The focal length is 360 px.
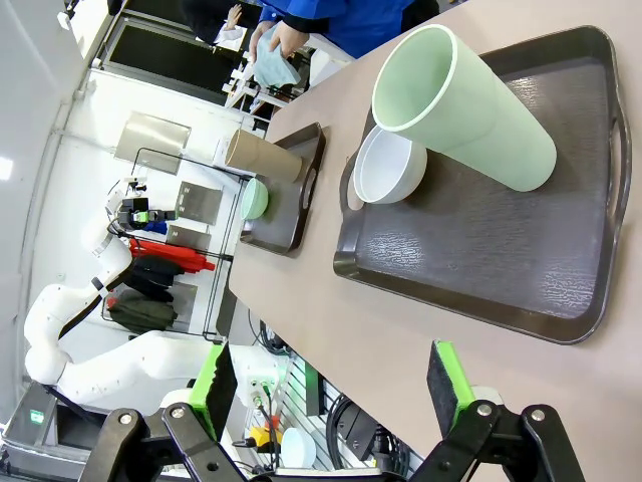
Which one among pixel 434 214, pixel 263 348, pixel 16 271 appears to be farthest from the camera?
pixel 16 271

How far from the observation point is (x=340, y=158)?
65.7 centimetres

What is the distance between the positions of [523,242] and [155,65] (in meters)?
4.519

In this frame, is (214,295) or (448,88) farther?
(214,295)

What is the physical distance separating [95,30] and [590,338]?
472.1 cm

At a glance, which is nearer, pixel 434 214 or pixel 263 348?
pixel 434 214

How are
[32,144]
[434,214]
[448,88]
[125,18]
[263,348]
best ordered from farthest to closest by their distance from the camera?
1. [125,18]
2. [32,144]
3. [263,348]
4. [434,214]
5. [448,88]

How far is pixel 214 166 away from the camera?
4.159 meters

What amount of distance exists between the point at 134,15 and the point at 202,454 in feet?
16.021

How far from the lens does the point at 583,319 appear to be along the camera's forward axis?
22.5 centimetres

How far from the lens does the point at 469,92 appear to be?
7.91 inches

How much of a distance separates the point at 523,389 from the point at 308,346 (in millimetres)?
394

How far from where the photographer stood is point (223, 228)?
4410 millimetres

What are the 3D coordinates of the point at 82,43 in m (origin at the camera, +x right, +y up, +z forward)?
(-2.701, 2.284, 2.932)

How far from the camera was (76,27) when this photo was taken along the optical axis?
2.687 metres

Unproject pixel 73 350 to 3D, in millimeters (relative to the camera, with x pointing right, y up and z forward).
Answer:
(-3215, -1292, 3740)

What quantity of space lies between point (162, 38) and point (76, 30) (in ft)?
3.624

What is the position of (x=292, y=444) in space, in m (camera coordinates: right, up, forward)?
(-0.077, -0.448, 0.756)

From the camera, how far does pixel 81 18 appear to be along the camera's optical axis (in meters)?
2.689

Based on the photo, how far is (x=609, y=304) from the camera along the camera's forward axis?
21.6 cm

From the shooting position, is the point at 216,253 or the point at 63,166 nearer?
the point at 63,166

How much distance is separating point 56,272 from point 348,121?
4332 mm

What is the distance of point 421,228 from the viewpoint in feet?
1.386
